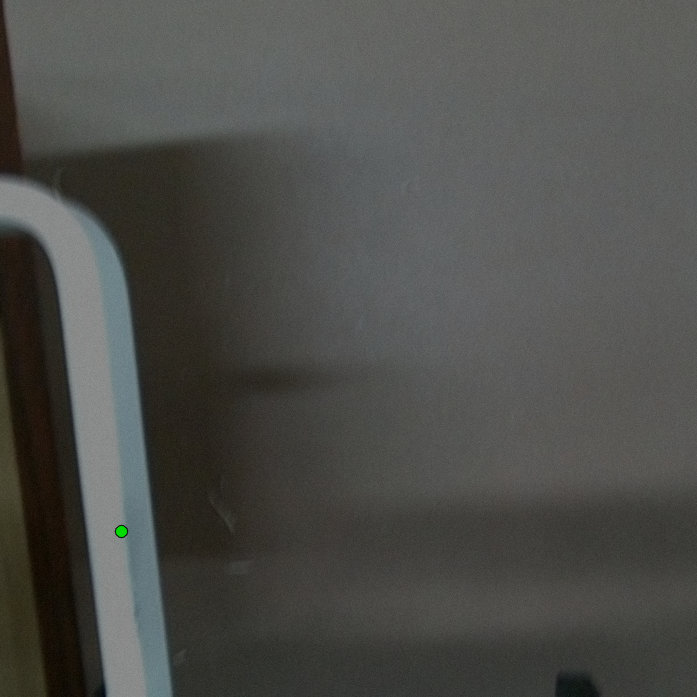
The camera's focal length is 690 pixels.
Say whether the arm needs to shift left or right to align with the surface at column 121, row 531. left
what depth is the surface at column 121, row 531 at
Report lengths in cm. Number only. 12.0
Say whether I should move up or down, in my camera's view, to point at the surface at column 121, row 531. up
